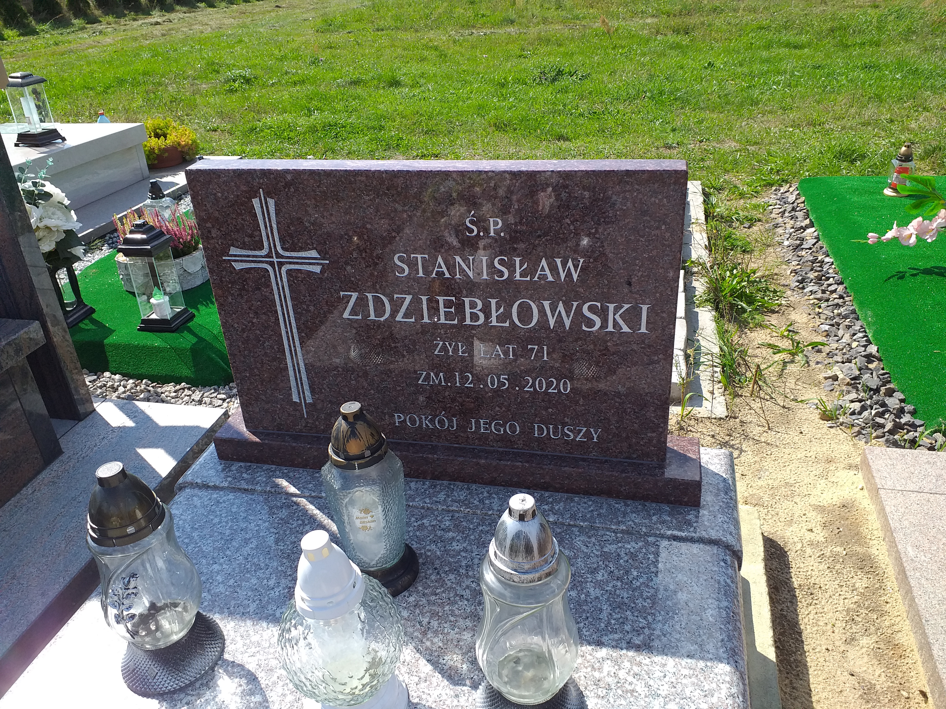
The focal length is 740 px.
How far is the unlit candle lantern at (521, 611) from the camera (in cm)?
93.3
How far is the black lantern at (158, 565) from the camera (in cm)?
104.6
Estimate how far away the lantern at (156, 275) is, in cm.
218.3
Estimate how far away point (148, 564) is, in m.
0.973
